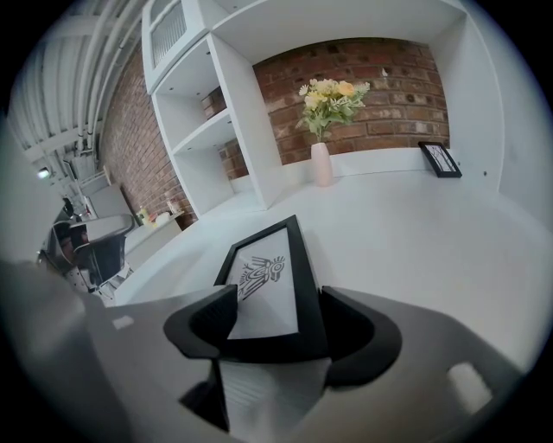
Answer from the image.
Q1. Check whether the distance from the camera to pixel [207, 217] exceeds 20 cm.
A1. yes

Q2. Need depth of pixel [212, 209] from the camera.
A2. ~45.3 cm

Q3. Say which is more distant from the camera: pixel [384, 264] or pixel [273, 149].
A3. pixel [273, 149]

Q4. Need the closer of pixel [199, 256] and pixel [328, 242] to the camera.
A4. pixel [328, 242]

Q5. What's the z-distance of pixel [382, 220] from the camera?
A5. ~17.6 cm

